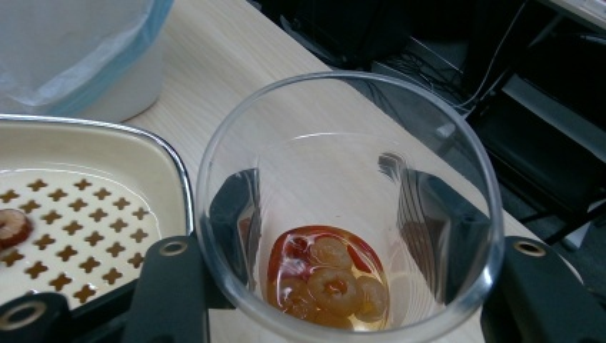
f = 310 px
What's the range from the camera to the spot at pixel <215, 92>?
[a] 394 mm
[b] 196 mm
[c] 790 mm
[a]
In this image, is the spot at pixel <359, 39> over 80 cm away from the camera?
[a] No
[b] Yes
[b]
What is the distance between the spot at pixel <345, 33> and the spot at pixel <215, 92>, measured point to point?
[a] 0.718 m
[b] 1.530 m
[b]
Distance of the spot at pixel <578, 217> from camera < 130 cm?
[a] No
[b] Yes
[b]
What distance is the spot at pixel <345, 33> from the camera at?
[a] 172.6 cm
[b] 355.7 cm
[a]
